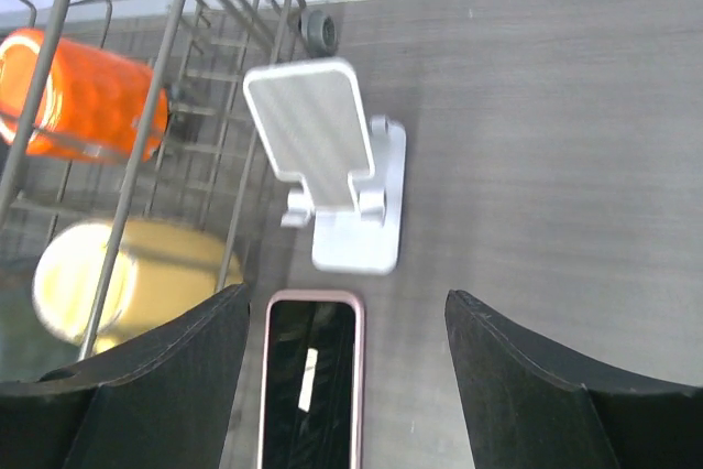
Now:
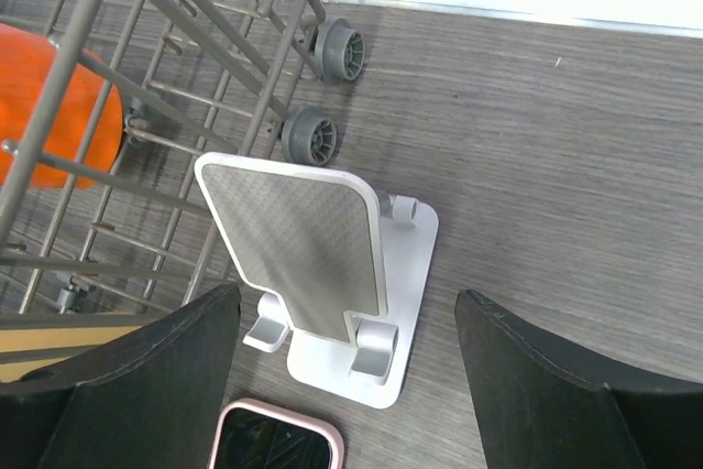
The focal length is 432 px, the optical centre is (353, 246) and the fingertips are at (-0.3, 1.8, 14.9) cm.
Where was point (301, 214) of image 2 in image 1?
[314, 100]
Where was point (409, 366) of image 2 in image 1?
[401, 242]
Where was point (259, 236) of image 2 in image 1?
[286, 127]
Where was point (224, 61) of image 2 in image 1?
[242, 26]
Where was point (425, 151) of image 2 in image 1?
[389, 93]
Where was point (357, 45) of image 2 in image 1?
[330, 28]
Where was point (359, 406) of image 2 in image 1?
[369, 277]
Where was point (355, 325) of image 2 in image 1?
[356, 189]
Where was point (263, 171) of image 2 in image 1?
[287, 74]
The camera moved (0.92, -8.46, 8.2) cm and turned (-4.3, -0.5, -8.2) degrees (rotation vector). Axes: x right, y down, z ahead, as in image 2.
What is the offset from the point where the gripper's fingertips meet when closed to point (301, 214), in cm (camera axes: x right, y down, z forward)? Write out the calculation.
Match in image 1: (314, 100)
Lens distortion: small
Corrected for the turn = (314, 100) rotated by (4.3, 0.5, 8.2) degrees = (341, 59)
Shift in y = 59 - 214 = -155 px
Pixels from centre = 59 - 246 = -187 px
Depth = (focal length * move down - pixels from centre * move ahead) / shift = (432 * (-8.46) - (-187) * 8.2) / (-155) = (-3654.72 - (-1533.4)) / (-155) = -2121.32 / (-155) = 13.7 cm
Right of the camera = (x - centre x) * depth / focal length = (301 - 353) * 13.7 / 432 = -1.6 cm
Down from the camera = (y - centre y) * depth / focal length = (214 - 246) * 13.7 / 432 = -1.0 cm
From the fingertips = (right, down, depth) - fingertips = (-1.6, -1.0, 13.7) - (-0.3, 1.8, 14.9) = (-1.3, -2.8, -1.2) cm
Between the fingers? no
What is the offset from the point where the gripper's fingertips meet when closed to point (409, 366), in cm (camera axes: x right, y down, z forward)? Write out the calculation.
Match in image 1: (401, 242)
Lens distortion: small
Corrected for the turn = (401, 242) rotated by (4.3, 0.5, 8.2) degrees = (407, 217)
Shift in y = 217 - 366 = -149 px
Pixels from centre = 217 - 246 = -29 px
Depth = (focal length * move down - pixels from centre * move ahead) / shift = (432 * (-8.46) - (-29) * 8.2) / (-149) = (-3654.72 - (-237.8)) / (-149) = -3416.92 / (-149) = 22.9 cm
Right of the camera = (x - centre x) * depth / focal length = (409 - 353) * 22.9 / 432 = 3.0 cm
Down from the camera = (y - centre y) * depth / focal length = (366 - 246) * 22.9 / 432 = 6.4 cm
From the fingertips = (right, down, depth) - fingertips = (3.0, 6.4, 22.9) - (-0.3, 1.8, 14.9) = (3.3, 4.6, 8.0) cm
Between the fingers? no
